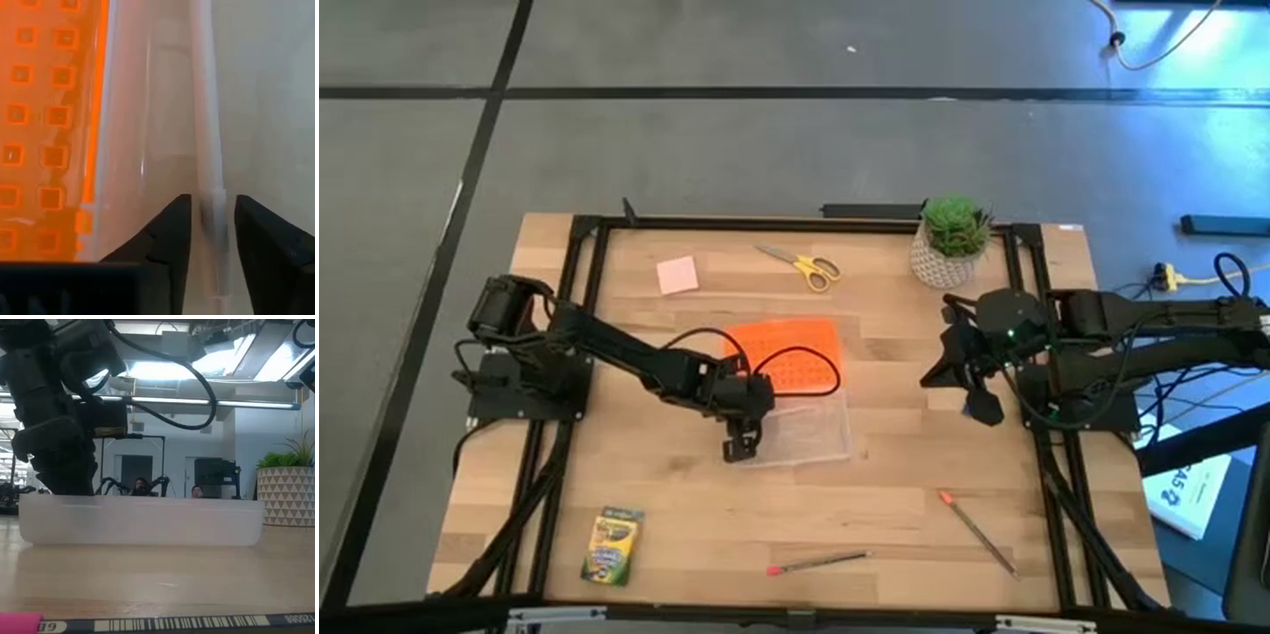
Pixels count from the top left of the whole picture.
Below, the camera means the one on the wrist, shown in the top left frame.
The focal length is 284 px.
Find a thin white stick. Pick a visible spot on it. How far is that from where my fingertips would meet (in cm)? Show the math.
Where the fingertips would meet: pixel (214, 210), depth ≈ 11.0 cm
Thin white stick: pixel (211, 214), depth ≈ 11.4 cm
Ahead = object depth − fingertip depth = 11.4 − 11.0 = 0.4 cm
Right of the fingertips ≈ -0.1 cm
Down from the fingertips ≈ 0.3 cm
Straight-line distance = √(ahead² + right² + down²) = √(0.4² + (-0.1)² + 0.3²) = 0.5 cm
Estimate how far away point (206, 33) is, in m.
0.125
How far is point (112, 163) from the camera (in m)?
0.117
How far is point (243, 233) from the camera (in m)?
0.092
